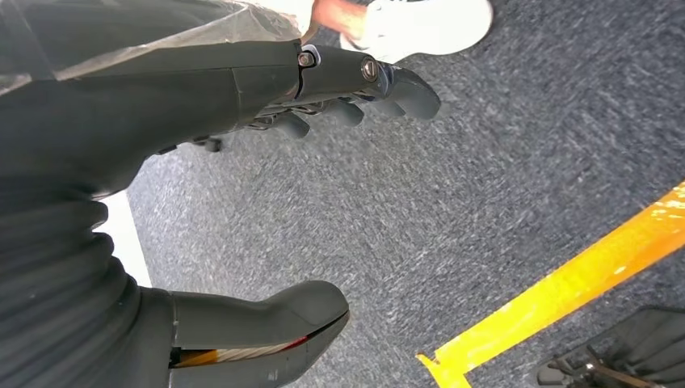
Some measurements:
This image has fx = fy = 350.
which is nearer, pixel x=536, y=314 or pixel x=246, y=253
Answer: Pixel x=536, y=314
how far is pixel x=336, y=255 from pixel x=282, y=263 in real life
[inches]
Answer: Approximately 8.7 inches
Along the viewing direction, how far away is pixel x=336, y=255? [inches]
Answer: Approximately 35.0 inches
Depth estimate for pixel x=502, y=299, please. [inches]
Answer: Approximately 24.4 inches
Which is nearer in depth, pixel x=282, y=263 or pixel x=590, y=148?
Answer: Pixel x=590, y=148
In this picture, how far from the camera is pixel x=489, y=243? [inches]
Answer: Approximately 25.0 inches
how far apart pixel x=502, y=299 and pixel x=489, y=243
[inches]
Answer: Approximately 4.0 inches
